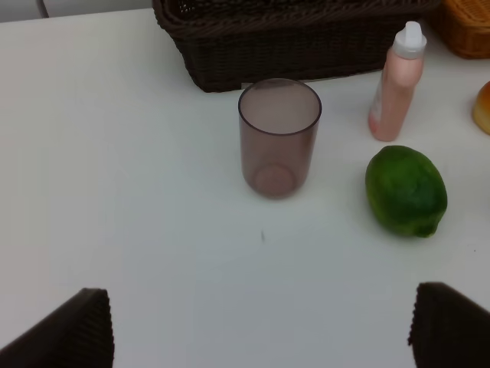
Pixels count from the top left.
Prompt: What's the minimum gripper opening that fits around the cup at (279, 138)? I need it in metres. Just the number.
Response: 0.07

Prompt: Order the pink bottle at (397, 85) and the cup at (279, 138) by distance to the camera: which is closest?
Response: cup

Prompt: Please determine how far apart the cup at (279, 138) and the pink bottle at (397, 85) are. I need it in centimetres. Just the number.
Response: 14

